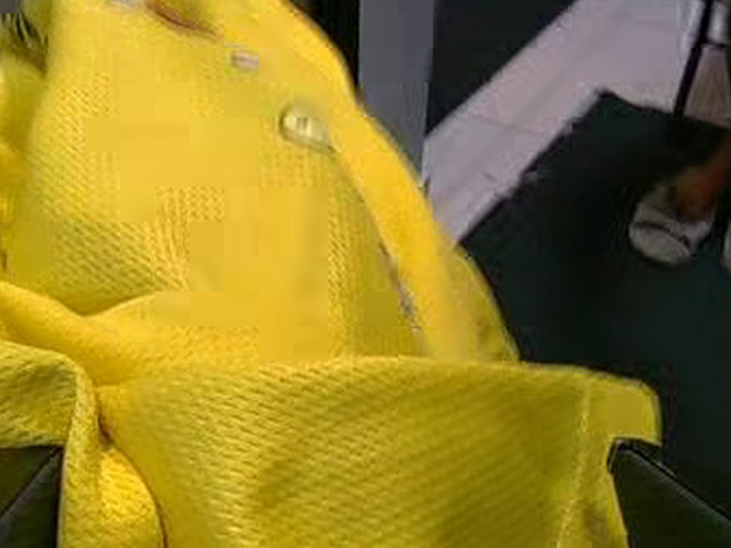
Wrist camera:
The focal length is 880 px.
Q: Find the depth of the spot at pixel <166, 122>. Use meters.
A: 0.154m
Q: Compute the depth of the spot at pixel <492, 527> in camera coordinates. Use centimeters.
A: 10.9cm
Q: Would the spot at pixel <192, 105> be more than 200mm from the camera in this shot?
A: no
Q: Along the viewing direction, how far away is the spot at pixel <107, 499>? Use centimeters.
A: 9.7cm
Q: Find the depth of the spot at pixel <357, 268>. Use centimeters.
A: 15.0cm
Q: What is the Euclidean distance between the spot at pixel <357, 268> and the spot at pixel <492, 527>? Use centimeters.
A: 5.5cm
